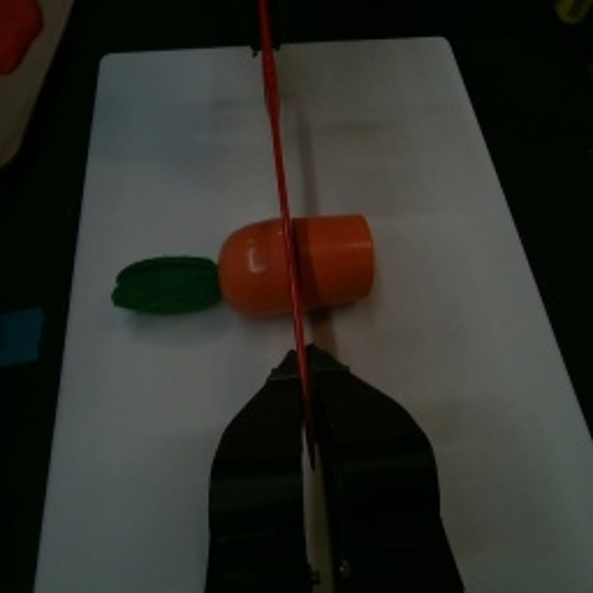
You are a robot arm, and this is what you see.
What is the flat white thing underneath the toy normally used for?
It looks like a cutting board, which is used as a surface for chopping food.
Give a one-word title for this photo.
Slicing
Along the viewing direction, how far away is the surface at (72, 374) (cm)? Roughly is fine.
approximately 20 centimeters
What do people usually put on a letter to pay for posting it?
A postage stamp
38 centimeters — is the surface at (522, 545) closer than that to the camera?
yes
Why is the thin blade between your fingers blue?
The blade isn't blue; it's red.
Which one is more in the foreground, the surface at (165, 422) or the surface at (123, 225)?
the surface at (165, 422)
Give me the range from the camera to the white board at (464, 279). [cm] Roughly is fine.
approximately 23 centimeters
